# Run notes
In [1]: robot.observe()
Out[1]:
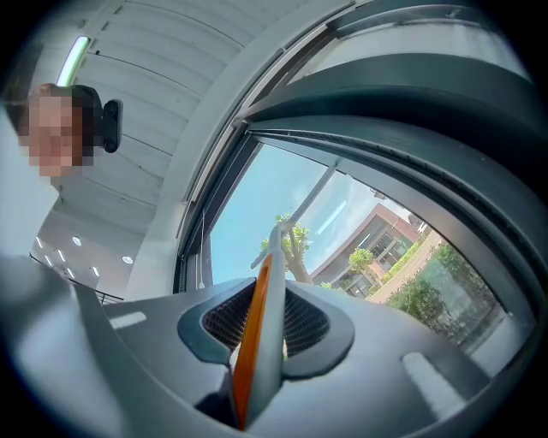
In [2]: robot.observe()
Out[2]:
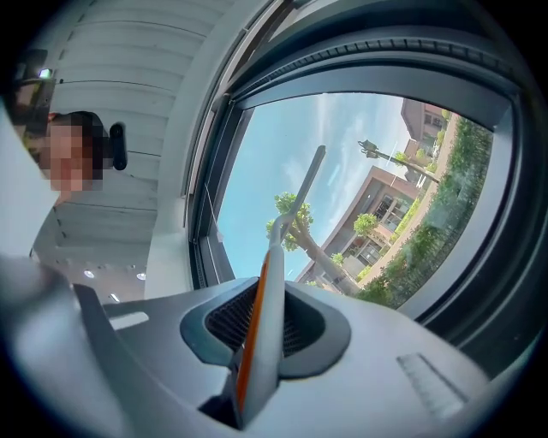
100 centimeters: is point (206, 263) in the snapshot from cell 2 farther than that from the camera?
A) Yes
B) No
B
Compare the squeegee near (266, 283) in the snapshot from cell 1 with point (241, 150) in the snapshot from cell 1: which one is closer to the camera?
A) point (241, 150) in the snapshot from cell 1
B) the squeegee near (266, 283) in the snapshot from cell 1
B
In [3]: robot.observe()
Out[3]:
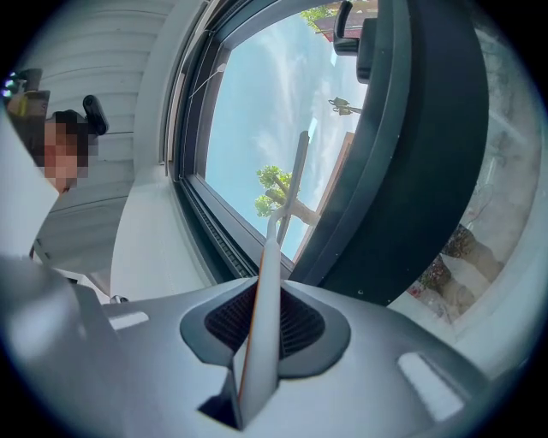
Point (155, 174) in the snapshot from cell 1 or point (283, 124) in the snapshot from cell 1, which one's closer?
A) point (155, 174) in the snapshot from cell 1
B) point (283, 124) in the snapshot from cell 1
B
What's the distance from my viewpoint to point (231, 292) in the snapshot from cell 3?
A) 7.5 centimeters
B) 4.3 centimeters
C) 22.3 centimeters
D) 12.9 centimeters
A
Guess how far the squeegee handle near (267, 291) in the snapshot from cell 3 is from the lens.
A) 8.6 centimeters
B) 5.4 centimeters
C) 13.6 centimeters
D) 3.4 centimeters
A
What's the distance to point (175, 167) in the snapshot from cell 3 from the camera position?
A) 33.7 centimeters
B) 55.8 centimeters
B
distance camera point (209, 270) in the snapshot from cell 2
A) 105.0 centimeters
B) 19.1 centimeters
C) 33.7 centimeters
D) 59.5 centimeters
D
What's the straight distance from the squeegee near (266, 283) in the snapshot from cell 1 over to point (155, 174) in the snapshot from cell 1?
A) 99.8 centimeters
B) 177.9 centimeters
B
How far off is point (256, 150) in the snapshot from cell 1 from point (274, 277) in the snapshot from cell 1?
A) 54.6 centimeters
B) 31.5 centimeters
A
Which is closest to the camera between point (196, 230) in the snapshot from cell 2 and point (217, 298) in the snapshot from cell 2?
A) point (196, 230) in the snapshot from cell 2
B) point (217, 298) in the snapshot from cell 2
B
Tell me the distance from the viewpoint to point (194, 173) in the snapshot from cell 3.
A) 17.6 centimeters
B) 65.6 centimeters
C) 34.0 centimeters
B
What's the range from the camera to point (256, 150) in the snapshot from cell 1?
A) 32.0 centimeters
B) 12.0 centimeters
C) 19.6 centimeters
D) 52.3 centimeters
D
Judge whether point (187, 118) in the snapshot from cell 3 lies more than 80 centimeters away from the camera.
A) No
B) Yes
A
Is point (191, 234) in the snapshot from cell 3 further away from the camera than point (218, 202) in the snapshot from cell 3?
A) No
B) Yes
A
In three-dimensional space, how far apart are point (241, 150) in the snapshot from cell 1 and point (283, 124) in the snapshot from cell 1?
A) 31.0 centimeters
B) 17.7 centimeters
A
